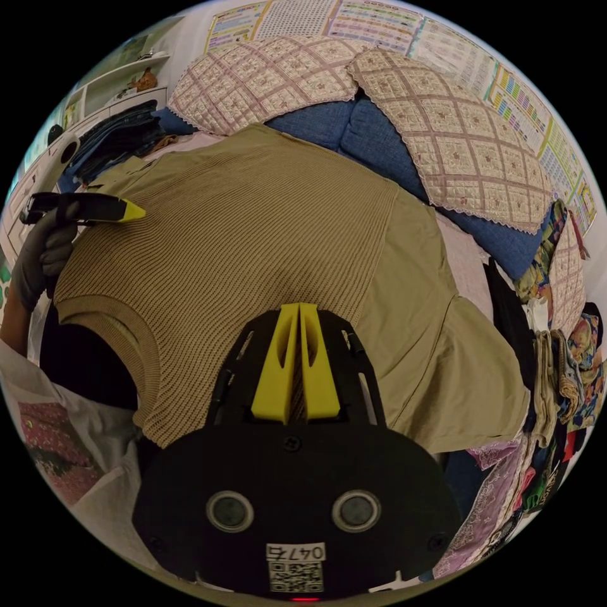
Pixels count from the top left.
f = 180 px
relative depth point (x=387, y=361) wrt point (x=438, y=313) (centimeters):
-4.1
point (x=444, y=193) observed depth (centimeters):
44.7
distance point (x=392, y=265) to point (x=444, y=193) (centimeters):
52.7
